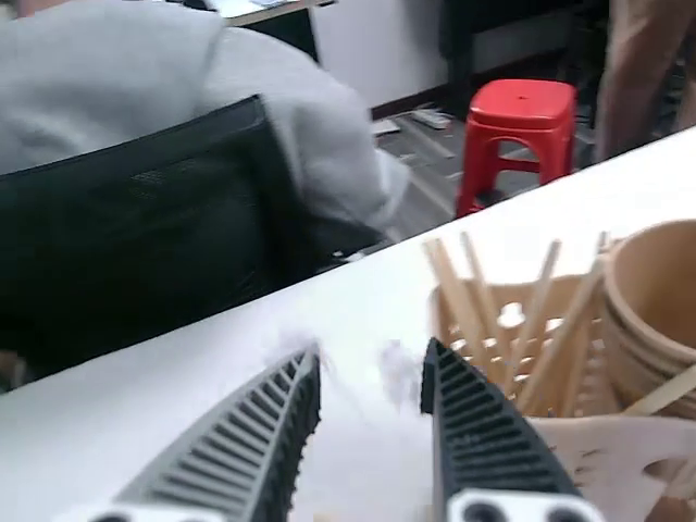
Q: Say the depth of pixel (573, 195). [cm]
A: 51.3 cm
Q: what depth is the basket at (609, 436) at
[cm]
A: 17.1 cm
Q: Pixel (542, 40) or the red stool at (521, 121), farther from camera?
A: pixel (542, 40)
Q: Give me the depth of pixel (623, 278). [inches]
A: 7.9 in
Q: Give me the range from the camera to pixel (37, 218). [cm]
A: 40.9 cm
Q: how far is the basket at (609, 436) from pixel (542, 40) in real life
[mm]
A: 2585 mm
